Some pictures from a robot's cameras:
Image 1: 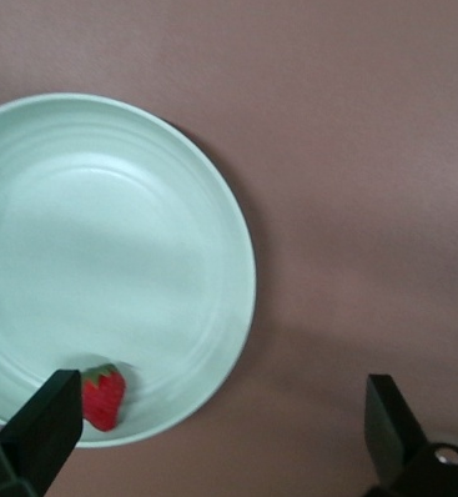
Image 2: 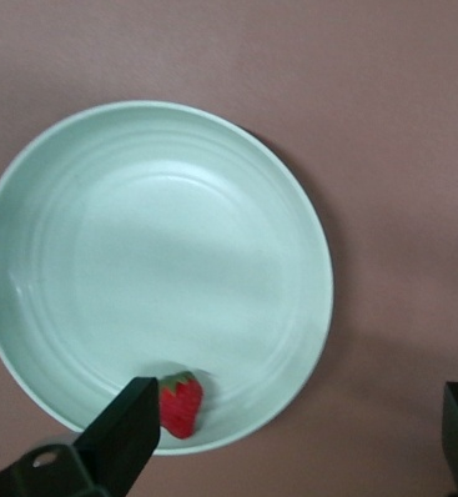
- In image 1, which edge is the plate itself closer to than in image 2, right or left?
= left
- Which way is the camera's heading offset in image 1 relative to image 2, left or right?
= right
